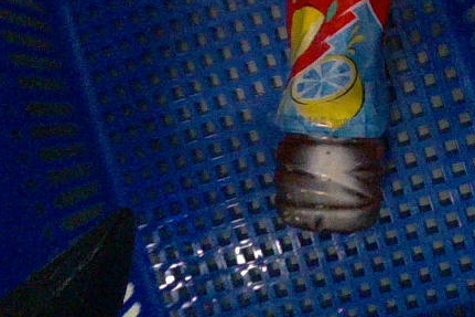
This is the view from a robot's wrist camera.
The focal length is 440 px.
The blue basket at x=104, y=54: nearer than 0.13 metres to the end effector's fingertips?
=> No.
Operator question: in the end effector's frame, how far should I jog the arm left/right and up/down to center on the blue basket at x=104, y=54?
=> 0.133 metres left, 0.044 metres down.
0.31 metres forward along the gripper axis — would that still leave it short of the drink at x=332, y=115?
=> No.
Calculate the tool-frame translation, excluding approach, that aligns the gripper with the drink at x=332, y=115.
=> 0.023 metres right, 0.044 metres down.
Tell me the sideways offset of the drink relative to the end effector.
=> 0.023 metres right.
